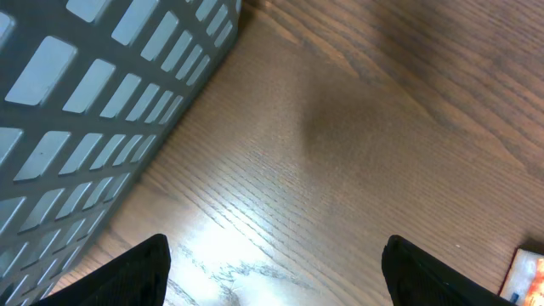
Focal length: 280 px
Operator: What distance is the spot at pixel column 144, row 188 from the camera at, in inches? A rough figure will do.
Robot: approximately 10 inches
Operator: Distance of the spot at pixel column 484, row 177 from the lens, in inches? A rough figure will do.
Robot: approximately 9 inches
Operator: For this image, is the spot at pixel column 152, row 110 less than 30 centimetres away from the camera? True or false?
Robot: true
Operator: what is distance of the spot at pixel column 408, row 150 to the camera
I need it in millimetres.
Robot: approximately 244 millimetres
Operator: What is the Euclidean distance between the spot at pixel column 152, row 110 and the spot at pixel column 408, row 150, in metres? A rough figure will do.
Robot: approximately 0.21 metres
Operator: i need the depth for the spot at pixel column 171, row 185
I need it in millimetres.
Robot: approximately 264 millimetres
